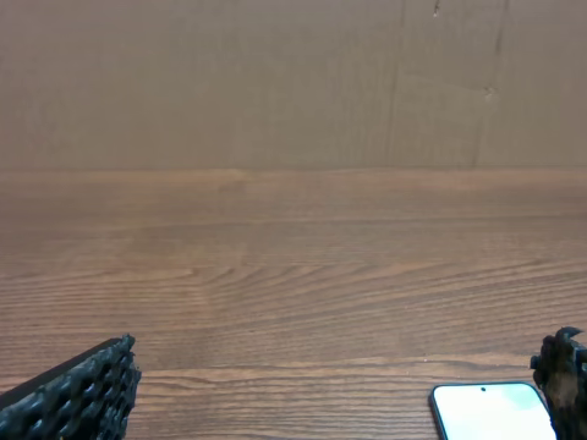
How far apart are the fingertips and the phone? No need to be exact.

22 cm

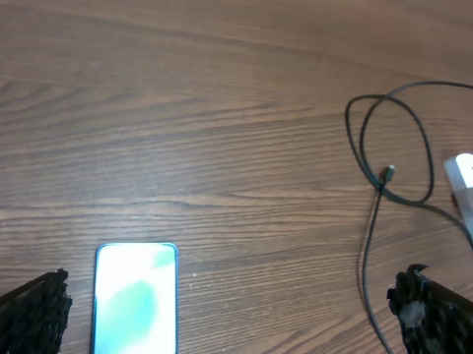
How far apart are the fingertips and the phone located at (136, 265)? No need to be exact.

23 cm

